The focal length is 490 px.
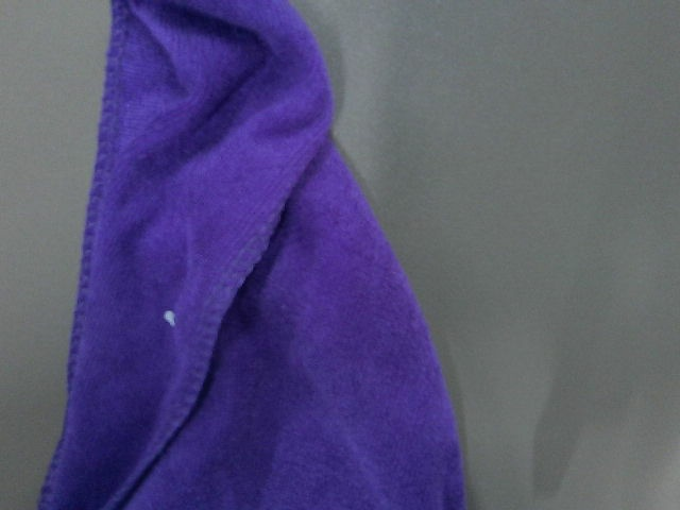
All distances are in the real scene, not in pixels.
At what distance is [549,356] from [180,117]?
128 millimetres

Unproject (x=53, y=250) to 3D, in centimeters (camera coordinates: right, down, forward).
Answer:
(-8.8, -0.1, 15.1)

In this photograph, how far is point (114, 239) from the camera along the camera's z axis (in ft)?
0.471

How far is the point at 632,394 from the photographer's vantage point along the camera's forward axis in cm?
15.0

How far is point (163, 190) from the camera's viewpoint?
144 millimetres

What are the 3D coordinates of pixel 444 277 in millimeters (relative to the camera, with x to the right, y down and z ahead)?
(31, 7, 150)

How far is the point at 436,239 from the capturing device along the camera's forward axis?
0.149m

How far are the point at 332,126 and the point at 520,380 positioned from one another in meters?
0.097

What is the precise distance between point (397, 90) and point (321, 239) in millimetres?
50

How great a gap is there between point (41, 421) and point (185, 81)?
0.377 feet

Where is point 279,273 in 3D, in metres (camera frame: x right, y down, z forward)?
(-0.018, 0.006, 0.142)

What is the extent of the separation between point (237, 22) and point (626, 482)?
0.584 ft

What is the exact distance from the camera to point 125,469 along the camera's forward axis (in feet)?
0.487

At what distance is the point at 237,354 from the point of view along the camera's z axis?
145mm

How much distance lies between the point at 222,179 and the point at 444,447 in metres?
0.098

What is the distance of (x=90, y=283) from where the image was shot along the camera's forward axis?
0.478 feet

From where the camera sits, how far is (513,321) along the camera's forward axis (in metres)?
0.150

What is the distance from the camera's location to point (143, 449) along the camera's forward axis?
14.7cm
